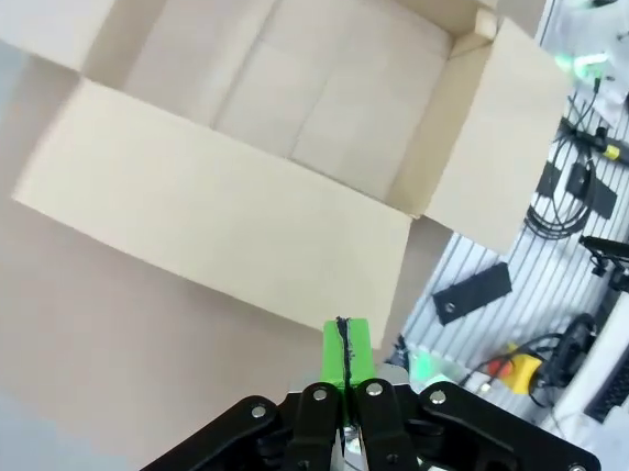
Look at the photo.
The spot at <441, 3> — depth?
38.9 centimeters

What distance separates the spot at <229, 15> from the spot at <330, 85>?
14.6 centimeters

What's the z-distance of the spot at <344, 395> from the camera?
11.4 centimeters

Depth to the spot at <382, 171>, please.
46.0 centimeters

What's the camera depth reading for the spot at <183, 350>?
45.8 centimeters

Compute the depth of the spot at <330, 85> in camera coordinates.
43.7 centimeters

